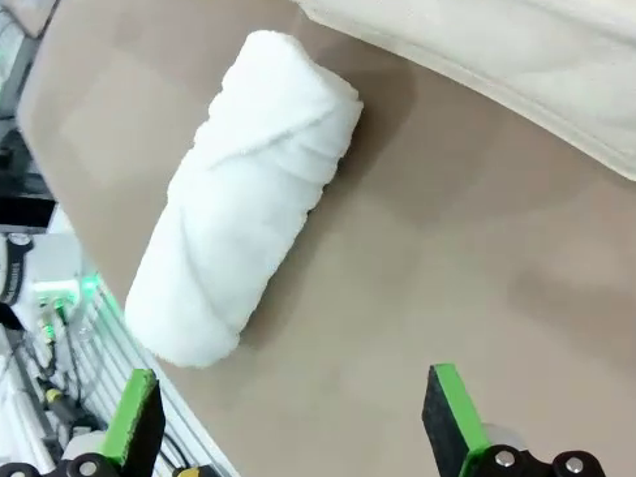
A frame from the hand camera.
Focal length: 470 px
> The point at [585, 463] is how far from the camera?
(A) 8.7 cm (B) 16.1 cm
A
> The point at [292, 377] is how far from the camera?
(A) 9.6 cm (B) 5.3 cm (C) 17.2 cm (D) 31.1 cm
D
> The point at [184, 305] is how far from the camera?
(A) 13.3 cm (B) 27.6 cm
B
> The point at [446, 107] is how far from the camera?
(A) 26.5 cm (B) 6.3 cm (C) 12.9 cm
A
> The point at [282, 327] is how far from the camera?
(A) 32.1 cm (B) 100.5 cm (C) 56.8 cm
A
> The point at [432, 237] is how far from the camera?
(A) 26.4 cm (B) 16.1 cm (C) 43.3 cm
A
